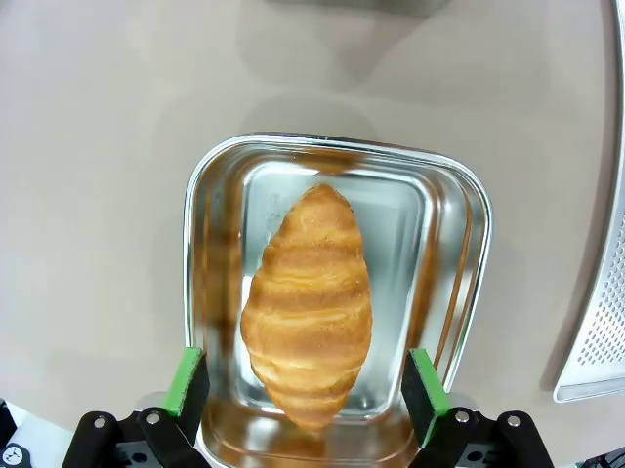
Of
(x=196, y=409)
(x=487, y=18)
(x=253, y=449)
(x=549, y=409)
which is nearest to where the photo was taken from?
(x=196, y=409)

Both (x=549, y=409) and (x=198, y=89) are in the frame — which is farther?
(x=549, y=409)

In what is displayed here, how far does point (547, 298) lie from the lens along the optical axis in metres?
0.202

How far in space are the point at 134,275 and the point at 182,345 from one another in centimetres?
5.7

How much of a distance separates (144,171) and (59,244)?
0.091 metres

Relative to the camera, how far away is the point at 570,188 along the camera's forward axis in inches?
7.08

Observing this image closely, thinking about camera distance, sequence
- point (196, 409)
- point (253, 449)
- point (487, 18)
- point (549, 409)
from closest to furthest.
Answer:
point (196, 409)
point (487, 18)
point (253, 449)
point (549, 409)

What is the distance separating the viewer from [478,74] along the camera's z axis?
0.540ft

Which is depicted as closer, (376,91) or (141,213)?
(376,91)

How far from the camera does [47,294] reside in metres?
0.214

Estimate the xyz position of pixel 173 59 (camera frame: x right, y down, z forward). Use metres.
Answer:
(-0.078, -0.100, 0.168)

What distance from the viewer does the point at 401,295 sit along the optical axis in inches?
7.67

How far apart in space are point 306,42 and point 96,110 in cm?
13.1

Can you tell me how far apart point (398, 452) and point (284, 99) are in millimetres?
213

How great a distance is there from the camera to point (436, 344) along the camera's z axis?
166 mm

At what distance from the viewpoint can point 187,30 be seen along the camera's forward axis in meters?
0.162

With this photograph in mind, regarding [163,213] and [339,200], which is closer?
[339,200]

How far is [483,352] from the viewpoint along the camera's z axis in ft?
0.702

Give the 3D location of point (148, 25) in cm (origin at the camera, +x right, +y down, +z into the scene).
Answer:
(-9.5, -12.4, 16.1)

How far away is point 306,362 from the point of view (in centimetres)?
16.4

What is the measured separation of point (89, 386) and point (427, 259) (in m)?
0.279

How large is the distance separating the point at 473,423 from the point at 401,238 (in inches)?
4.55

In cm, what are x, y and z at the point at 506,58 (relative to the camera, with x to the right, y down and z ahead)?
(10.9, -10.4, 16.0)
